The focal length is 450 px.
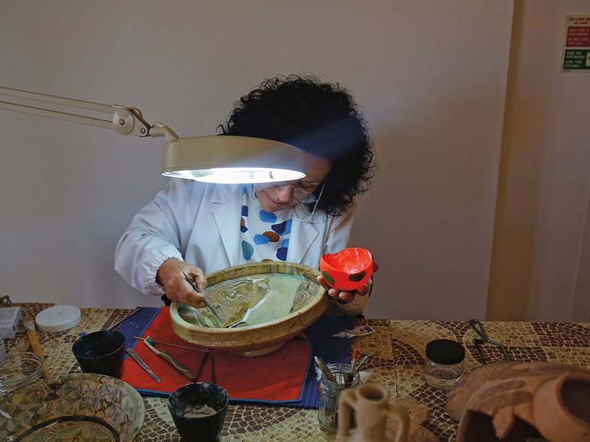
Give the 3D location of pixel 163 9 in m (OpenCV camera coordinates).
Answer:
(-0.69, -1.11, 2.36)

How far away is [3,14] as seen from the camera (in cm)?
242

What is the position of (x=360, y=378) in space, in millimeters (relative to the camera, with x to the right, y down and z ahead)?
(181, 435, 1262)

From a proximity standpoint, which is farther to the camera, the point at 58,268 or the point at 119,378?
the point at 58,268

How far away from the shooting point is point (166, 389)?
1.30 metres

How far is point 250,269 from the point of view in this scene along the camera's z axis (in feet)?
5.59

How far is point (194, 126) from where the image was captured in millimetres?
2512

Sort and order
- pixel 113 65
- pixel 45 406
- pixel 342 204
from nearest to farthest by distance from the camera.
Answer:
pixel 45 406
pixel 342 204
pixel 113 65

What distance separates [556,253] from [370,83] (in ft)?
4.76

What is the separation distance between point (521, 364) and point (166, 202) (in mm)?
1551

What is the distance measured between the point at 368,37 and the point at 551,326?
1574 millimetres

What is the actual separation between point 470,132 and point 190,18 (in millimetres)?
1583

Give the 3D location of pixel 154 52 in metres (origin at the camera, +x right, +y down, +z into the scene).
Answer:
(-0.76, -0.90, 2.42)

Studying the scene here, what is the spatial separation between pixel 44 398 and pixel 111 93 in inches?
71.2

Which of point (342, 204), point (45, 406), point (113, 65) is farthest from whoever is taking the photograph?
point (113, 65)

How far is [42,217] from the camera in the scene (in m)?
2.74

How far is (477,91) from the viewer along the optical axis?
2.36 metres

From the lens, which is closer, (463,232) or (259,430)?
(259,430)

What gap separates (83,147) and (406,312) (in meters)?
2.13

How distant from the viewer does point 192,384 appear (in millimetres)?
1116

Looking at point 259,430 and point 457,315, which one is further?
point 457,315

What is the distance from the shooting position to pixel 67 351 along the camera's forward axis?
1482 mm

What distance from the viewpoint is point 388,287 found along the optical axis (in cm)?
271
